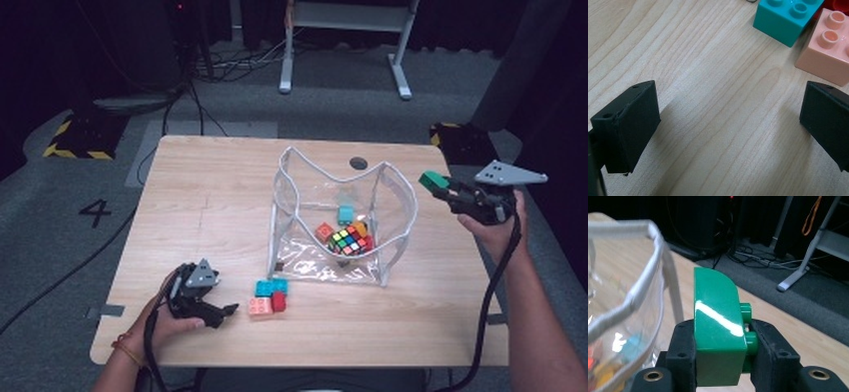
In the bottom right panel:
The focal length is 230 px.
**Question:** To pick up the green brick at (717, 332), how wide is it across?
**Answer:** Around 1.9cm

